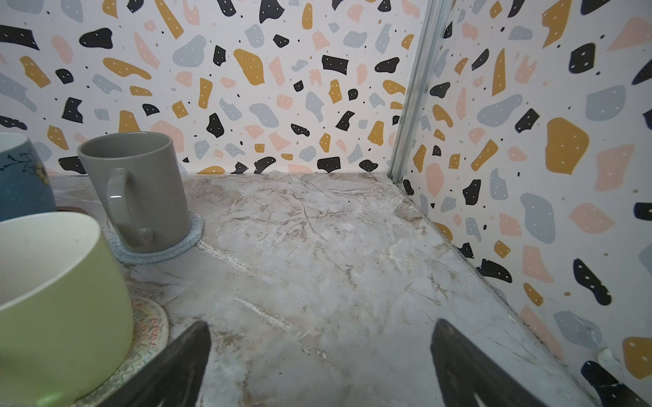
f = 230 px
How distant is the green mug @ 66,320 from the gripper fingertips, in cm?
14.9
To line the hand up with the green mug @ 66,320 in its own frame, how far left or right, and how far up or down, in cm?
left by 14.5, down by 2.6
